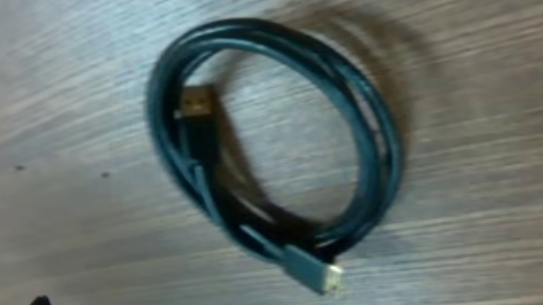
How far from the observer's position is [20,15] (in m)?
0.250

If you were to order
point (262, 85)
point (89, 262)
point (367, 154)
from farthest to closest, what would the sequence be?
point (89, 262), point (262, 85), point (367, 154)

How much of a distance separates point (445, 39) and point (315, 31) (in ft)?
0.151

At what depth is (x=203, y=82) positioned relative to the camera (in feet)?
0.704

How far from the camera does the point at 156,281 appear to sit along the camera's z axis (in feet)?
0.856

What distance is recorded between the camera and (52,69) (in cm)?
25.0

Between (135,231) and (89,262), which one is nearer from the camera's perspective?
(135,231)

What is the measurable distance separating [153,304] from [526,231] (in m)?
0.180

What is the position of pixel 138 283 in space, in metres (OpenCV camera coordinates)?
(-0.066, 0.065, 0.267)

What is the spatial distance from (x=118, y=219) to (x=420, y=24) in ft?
0.560

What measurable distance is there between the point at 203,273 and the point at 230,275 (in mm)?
15

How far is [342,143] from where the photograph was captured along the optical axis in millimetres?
194

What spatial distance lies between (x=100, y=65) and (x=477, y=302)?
7.30 inches

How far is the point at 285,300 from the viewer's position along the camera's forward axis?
0.229 metres

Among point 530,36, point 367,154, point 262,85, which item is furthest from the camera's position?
point 262,85

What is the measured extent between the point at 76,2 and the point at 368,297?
0.581 ft

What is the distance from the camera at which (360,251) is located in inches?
8.06

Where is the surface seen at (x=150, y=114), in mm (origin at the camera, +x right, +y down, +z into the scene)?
(-46, -14, 202)

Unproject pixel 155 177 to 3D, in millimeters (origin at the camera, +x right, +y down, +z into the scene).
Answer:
(-52, 11, 241)

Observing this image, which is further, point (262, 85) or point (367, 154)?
point (262, 85)

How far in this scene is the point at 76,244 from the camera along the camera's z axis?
27.9 cm

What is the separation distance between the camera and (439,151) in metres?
0.179

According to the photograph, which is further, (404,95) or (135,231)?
(135,231)
